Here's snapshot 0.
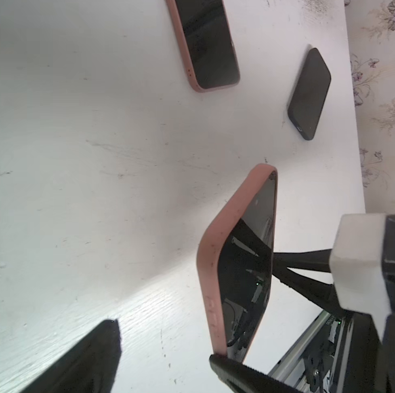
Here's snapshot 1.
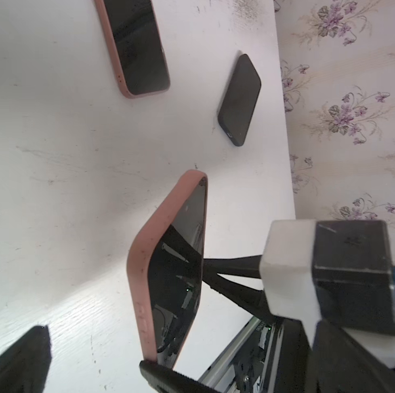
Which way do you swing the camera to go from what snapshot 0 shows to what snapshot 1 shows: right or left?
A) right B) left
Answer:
A)
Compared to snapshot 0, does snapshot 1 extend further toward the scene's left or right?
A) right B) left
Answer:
A)
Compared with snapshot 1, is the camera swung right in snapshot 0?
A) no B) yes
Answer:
A)
